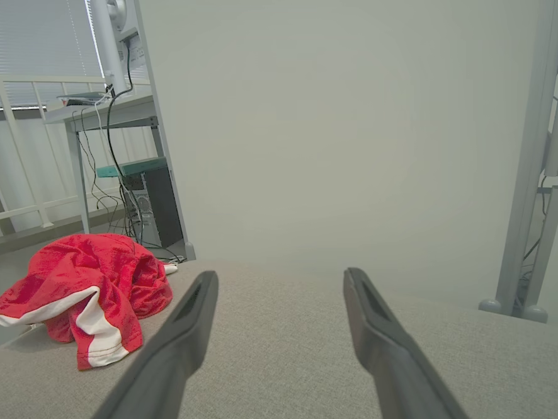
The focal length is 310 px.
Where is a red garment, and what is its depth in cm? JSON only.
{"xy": [92, 286], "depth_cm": 35.9}
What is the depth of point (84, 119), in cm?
136.5
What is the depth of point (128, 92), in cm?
119.0
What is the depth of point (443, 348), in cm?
31.1
